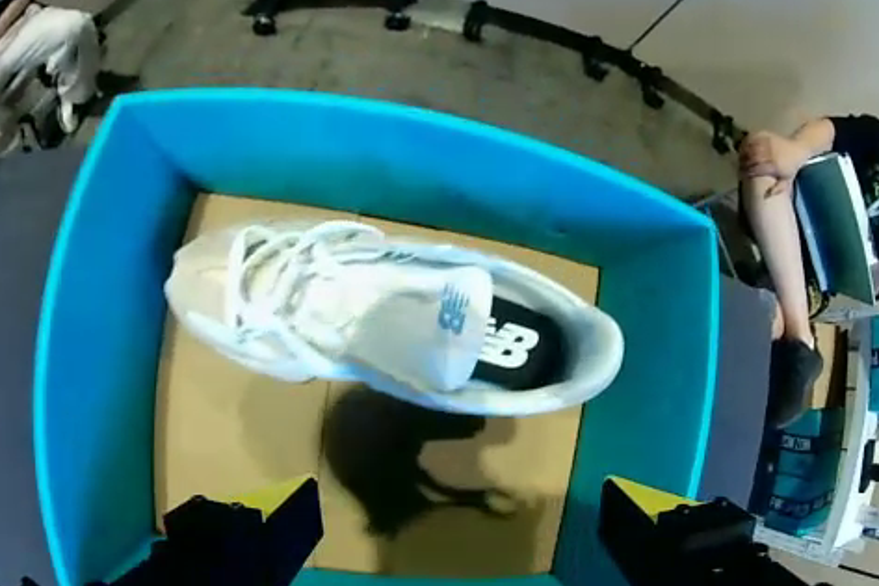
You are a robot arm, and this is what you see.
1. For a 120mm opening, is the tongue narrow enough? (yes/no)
Yes
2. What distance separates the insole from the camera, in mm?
Roughly 261mm
